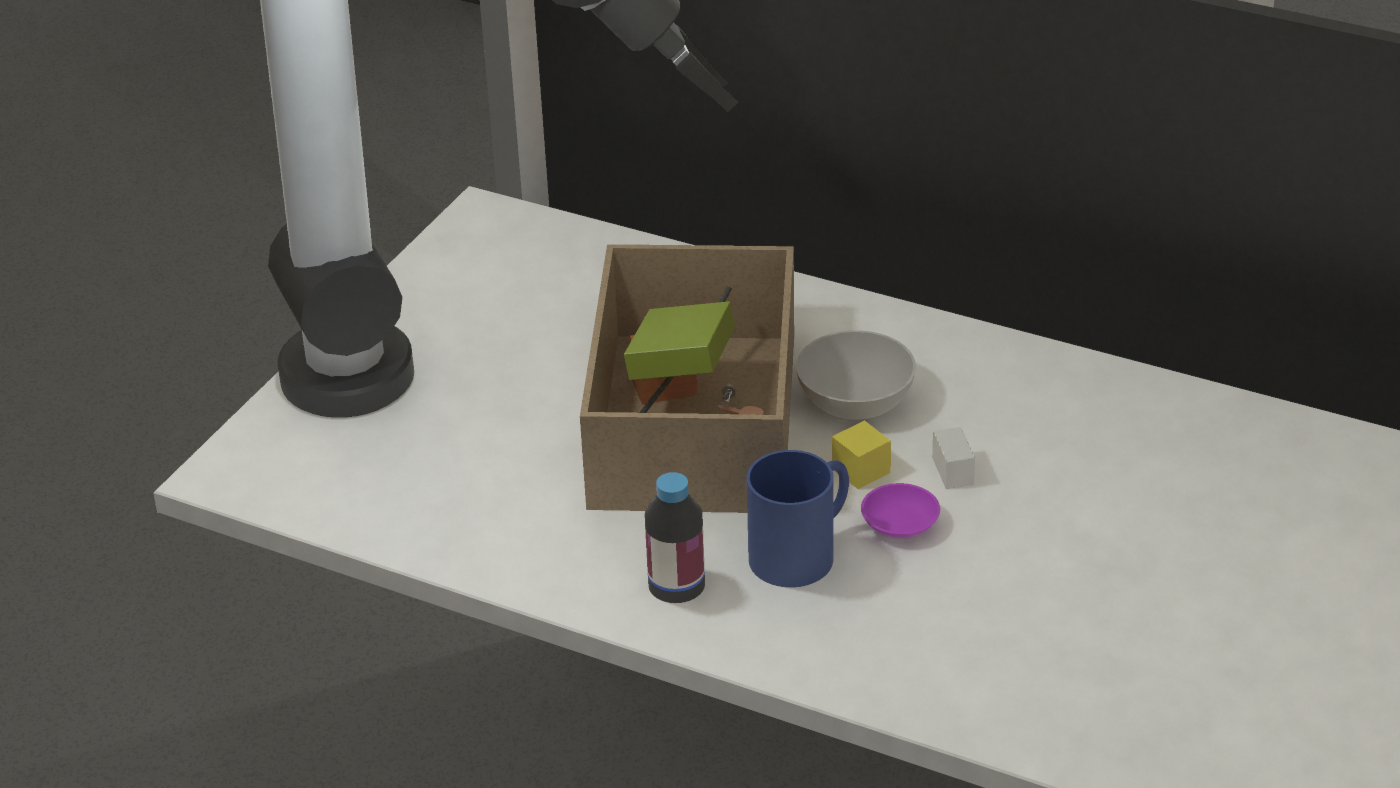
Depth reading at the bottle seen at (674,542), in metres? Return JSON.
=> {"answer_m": 2.53}
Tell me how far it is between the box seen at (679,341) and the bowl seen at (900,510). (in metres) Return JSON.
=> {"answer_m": 0.28}
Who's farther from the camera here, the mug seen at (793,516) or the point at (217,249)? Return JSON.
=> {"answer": "point at (217,249)"}
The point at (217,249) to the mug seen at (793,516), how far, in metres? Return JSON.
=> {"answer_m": 2.34}
